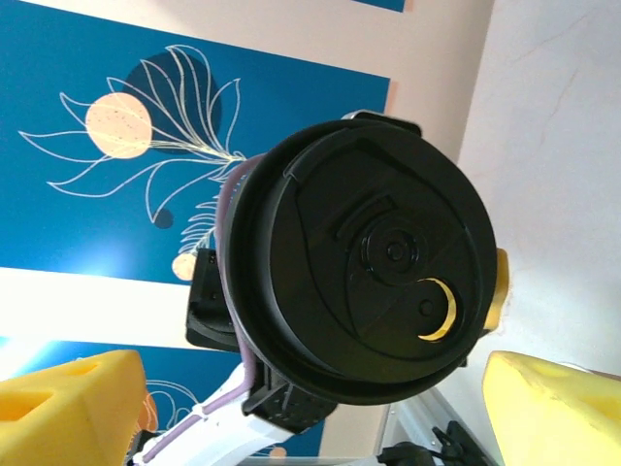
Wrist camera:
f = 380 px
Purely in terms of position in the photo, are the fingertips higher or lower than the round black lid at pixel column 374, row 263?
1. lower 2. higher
1.
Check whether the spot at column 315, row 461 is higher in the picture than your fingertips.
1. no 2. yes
1.
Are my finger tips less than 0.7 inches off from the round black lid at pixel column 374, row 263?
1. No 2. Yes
1.
